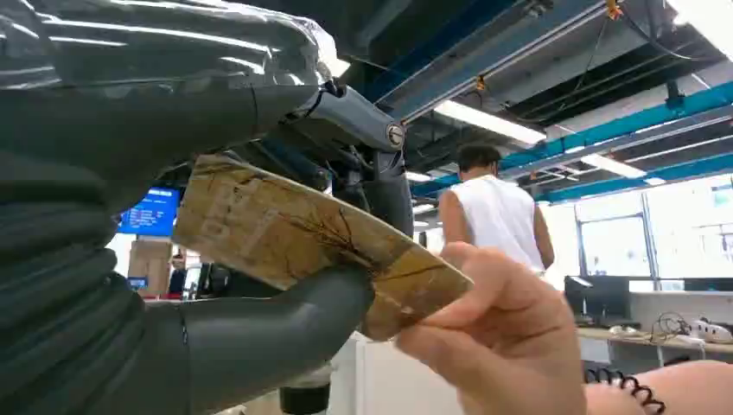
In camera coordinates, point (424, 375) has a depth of 16.8 inches.
